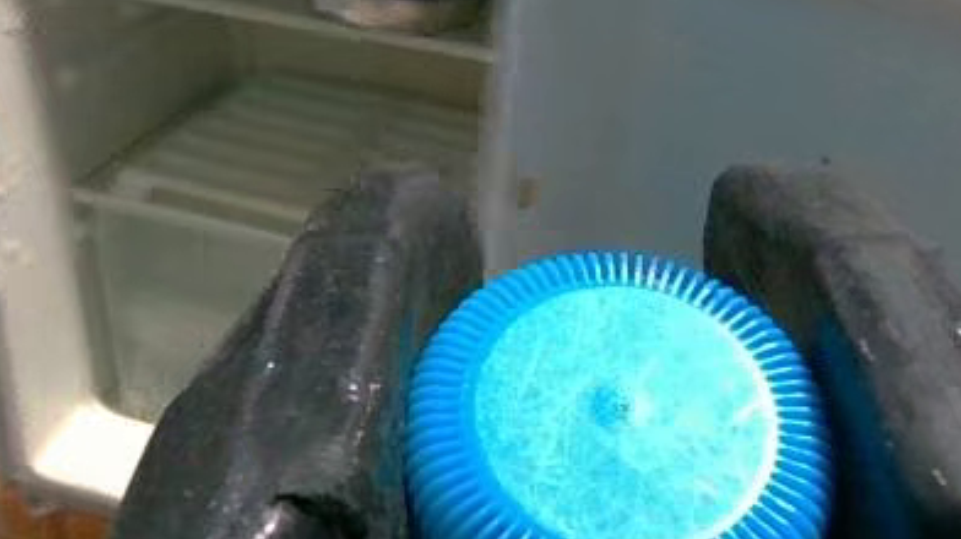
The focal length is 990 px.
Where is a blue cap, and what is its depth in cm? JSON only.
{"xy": [616, 469], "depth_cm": 6.6}
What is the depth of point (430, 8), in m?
0.672
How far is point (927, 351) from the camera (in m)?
0.064
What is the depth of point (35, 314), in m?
0.797
